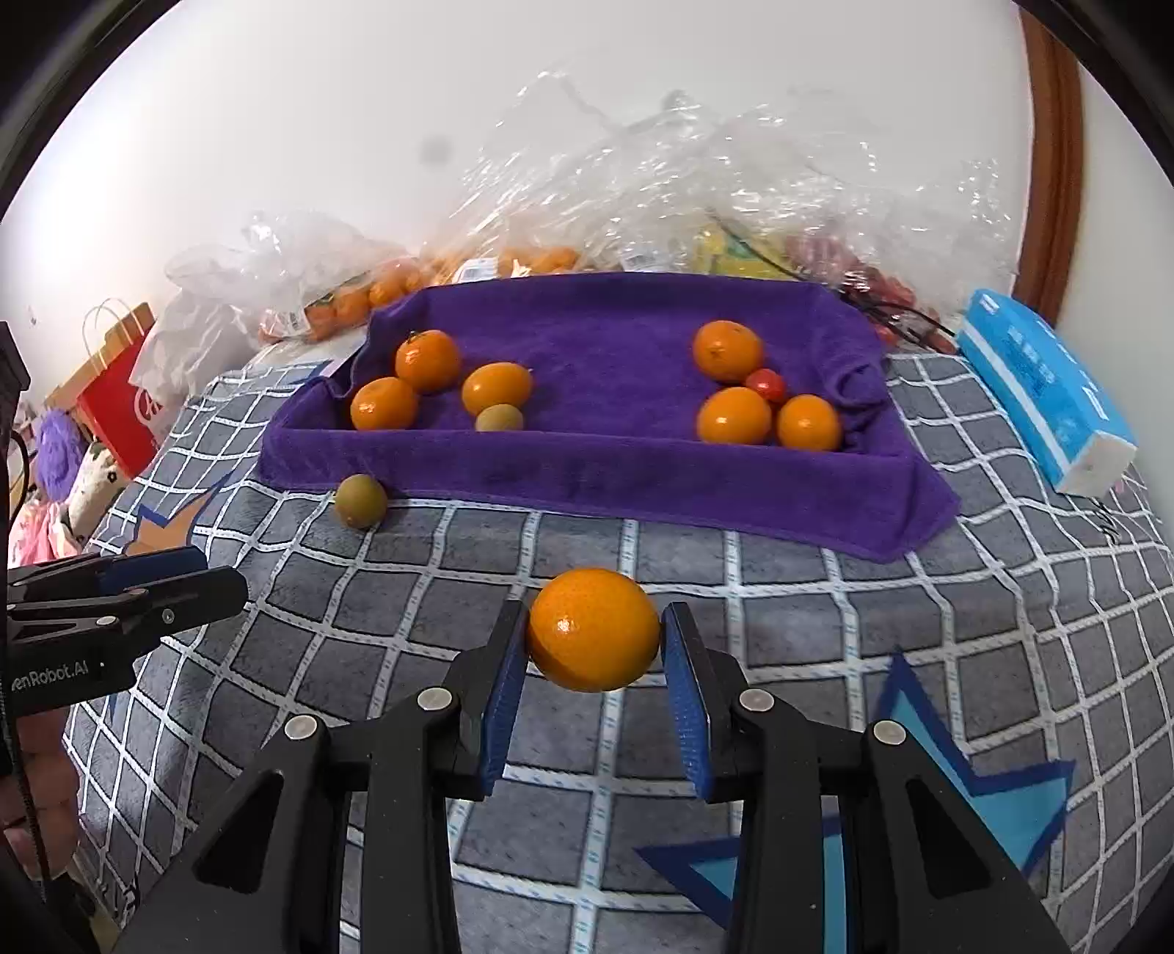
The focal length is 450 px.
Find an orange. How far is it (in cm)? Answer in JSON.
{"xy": [593, 630], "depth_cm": 10.7}
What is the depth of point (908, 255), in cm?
29.5
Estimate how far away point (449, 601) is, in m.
0.175
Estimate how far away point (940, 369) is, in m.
0.246
